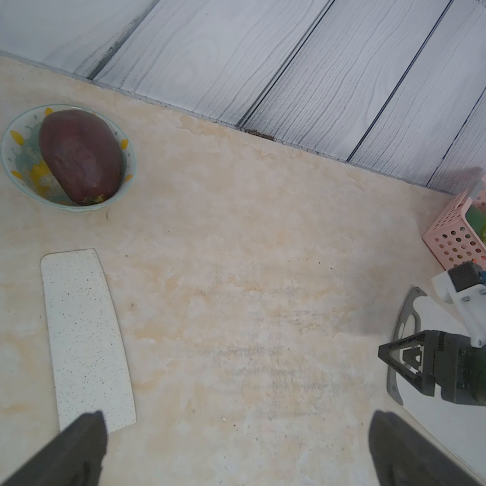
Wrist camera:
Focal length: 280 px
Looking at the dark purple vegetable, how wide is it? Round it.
Around 7 cm
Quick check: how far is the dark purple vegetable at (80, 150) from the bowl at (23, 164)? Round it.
Around 7 cm
